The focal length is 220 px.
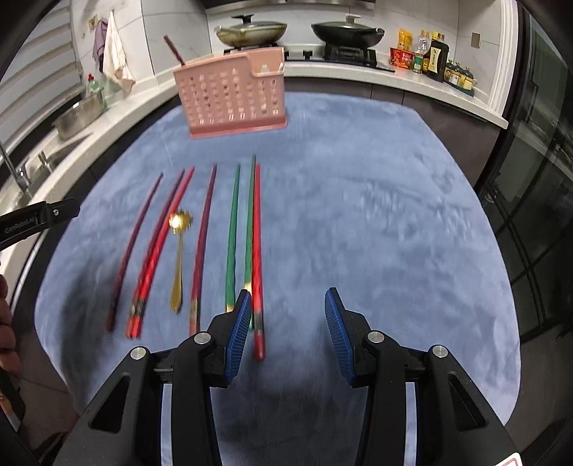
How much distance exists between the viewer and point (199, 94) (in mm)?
294

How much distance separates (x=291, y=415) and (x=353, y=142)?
36.6 cm

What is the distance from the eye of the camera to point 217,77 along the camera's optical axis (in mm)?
271

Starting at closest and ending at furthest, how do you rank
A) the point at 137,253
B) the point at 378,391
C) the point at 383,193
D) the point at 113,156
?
the point at 378,391 < the point at 137,253 < the point at 383,193 < the point at 113,156

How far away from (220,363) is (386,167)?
1.019ft

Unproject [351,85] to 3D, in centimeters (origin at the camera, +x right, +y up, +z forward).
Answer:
(21.6, 53.1, 60.0)

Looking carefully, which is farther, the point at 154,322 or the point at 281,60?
the point at 281,60

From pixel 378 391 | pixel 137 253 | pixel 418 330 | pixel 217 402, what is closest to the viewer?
pixel 378 391

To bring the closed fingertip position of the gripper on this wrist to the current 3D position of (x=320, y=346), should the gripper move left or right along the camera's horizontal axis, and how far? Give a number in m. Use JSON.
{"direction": "right", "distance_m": 0.024}

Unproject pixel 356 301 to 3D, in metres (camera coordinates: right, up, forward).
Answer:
(0.058, -0.051, 0.178)

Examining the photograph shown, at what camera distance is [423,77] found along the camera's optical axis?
2.138ft

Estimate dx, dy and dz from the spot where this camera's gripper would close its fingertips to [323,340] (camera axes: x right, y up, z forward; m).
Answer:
(0.027, -0.042, 0.032)

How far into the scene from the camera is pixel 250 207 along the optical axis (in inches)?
9.73

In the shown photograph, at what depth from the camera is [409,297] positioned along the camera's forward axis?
0.574 ft

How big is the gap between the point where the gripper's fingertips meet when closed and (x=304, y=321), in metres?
0.052

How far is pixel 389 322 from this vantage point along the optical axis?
164 mm

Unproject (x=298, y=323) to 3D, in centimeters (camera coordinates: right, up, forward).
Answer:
(0.8, -6.7, 17.1)

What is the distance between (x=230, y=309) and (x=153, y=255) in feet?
0.372

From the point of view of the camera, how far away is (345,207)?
0.241m

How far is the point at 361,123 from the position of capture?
0.373 meters

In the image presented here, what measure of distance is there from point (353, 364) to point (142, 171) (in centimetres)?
41.5

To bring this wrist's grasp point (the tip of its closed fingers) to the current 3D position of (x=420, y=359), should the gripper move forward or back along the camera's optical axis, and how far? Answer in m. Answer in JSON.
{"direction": "back", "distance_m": 0.064}

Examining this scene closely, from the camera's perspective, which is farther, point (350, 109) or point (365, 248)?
point (350, 109)

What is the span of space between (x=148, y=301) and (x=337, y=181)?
0.839 feet

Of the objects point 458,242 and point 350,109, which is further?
point 350,109

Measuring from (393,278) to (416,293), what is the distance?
2.7 cm

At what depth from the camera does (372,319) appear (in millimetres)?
167
